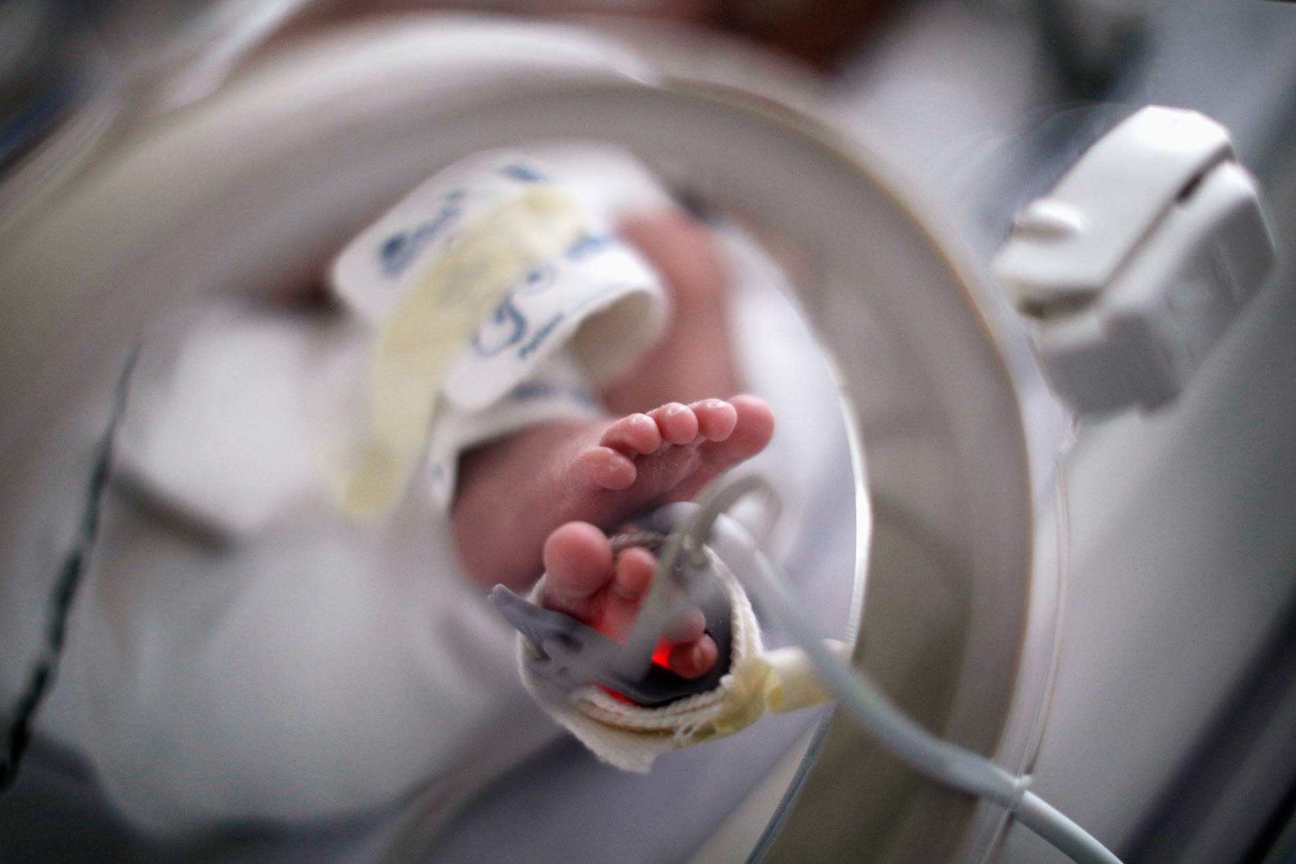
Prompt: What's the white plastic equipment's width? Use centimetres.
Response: ~4.5 centimetres.

